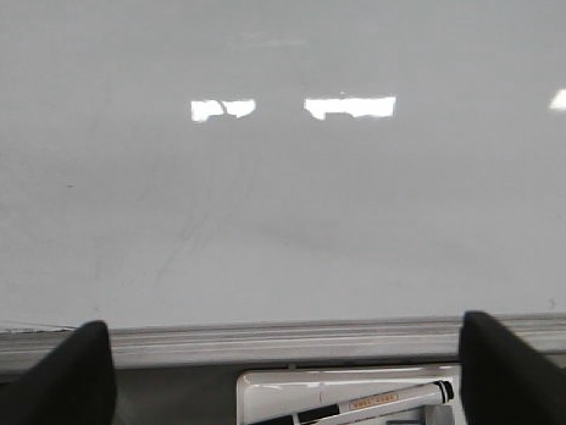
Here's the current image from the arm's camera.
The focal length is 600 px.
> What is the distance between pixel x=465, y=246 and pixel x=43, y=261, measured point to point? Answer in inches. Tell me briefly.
About 7.6 in, straight-line.
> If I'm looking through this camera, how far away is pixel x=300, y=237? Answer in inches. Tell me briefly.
Around 10.7 in.
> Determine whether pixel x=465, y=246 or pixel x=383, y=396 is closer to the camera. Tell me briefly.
Pixel x=465, y=246, it seems.
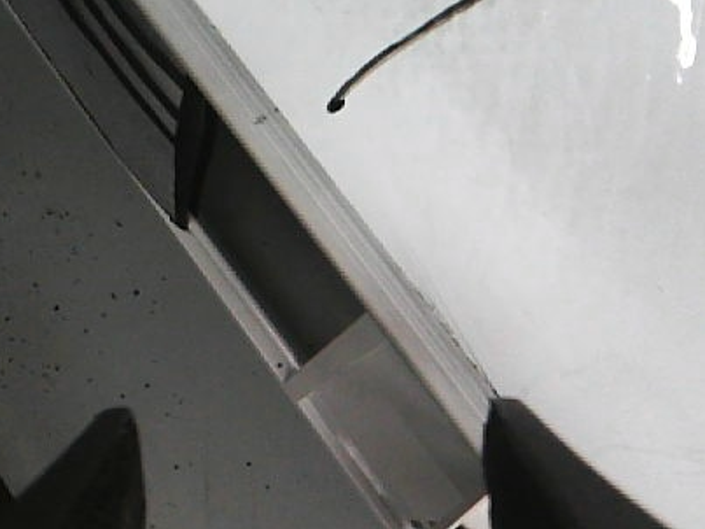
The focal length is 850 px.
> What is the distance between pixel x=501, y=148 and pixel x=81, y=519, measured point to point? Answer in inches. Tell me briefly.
About 8.7 in, straight-line.
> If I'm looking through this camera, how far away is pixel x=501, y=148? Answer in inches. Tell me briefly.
Around 11.1 in.
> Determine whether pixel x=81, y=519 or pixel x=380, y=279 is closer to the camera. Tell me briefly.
Pixel x=81, y=519, it seems.
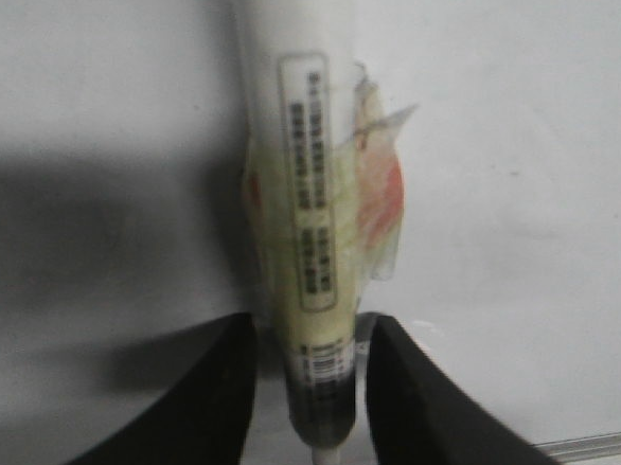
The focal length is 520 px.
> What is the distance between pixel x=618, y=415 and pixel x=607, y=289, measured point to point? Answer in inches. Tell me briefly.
About 2.2 in, straight-line.
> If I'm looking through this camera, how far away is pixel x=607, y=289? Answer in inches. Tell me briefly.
Around 5.2 in.
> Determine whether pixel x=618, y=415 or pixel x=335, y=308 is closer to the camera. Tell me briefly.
Pixel x=335, y=308, it seems.
